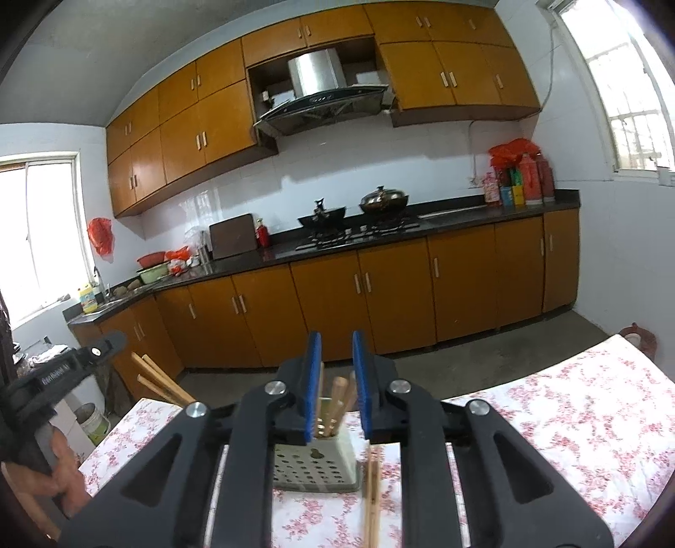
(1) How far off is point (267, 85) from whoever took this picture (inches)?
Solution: 63.7 in
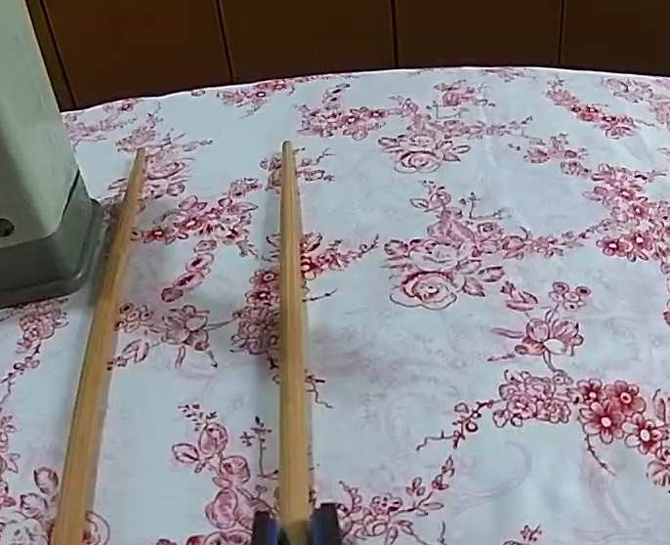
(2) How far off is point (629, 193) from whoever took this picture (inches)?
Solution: 8.9 in
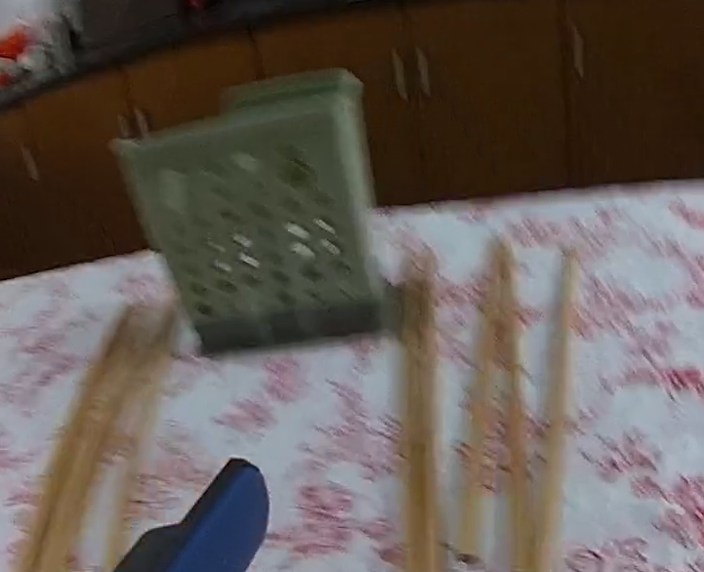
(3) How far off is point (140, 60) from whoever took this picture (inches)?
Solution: 57.1 in
